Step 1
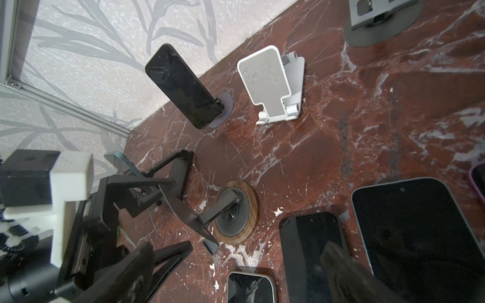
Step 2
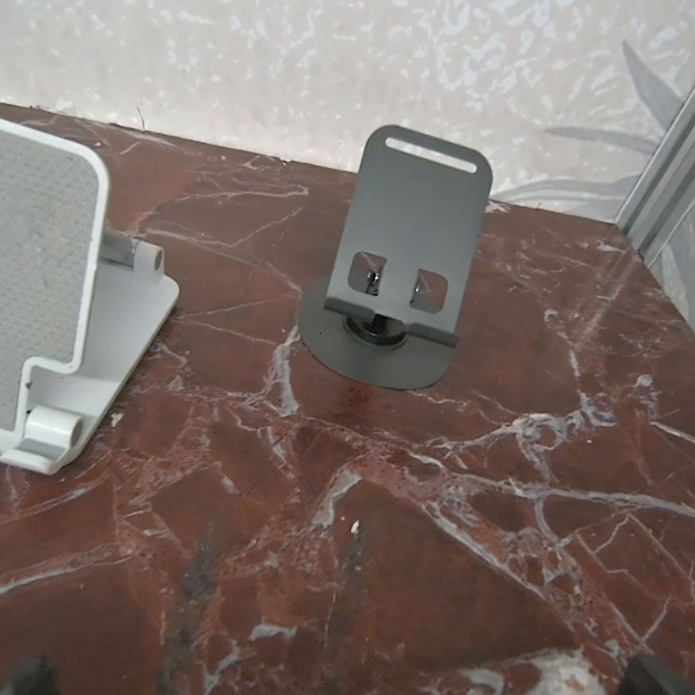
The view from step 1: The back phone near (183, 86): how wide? ~0.070 m.
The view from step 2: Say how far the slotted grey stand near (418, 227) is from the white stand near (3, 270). ~0.159 m.
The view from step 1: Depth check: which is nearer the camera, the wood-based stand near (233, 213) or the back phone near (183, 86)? The wood-based stand.
